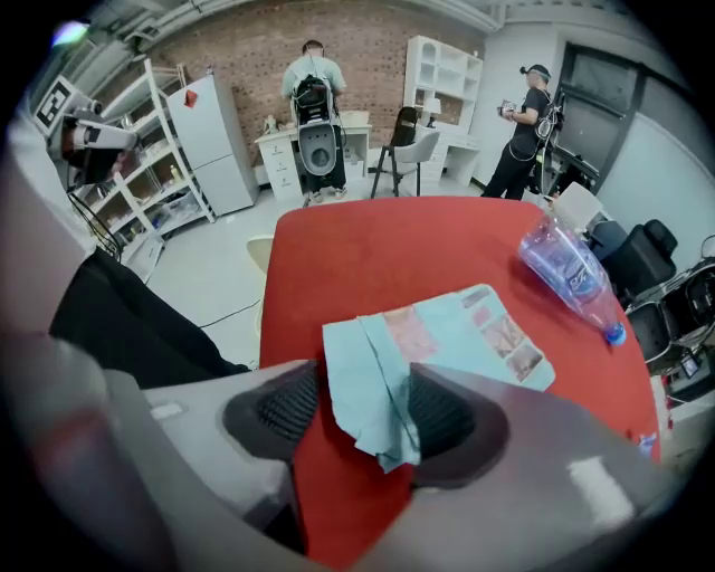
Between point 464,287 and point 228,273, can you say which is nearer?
point 464,287

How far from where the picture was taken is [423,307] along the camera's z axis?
135 mm

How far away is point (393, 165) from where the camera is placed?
1.228 meters

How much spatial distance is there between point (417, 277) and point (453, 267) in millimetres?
47

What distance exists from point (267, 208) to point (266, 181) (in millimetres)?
671

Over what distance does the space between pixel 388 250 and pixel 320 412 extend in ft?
0.530

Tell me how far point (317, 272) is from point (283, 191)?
211.6cm

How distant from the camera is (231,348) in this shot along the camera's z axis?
0.860m

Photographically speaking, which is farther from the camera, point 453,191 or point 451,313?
point 453,191

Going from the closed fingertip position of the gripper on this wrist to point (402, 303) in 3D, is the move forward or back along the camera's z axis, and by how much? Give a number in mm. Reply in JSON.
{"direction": "forward", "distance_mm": 38}

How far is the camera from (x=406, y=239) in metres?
0.195

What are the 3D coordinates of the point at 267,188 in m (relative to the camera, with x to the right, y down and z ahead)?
(-1.365, -1.345, 2.077)

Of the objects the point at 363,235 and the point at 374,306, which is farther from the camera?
the point at 363,235

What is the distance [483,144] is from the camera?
5.362 feet

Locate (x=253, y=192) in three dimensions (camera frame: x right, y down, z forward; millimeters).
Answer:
(-1356, -1102, 1749)

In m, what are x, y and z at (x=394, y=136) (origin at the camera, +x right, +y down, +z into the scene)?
(0.454, -1.987, 1.885)

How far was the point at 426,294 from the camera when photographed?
150 millimetres

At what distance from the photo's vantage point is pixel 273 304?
0.144 meters

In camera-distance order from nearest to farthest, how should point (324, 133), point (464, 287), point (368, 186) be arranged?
point (464, 287) < point (324, 133) < point (368, 186)

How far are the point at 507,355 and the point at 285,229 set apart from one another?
0.274 m

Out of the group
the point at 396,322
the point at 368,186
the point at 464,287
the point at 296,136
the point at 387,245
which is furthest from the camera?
the point at 368,186

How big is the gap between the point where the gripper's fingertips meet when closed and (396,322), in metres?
0.044

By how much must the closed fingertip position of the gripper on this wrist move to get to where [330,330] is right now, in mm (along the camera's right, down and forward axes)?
(-17, -16, 16)

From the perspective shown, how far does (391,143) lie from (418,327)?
2.733 meters

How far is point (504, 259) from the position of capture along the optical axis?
180 millimetres

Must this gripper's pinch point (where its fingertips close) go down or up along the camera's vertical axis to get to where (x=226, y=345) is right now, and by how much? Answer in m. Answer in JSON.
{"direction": "down", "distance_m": 0.361}

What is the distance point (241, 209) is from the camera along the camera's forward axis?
5.777 ft
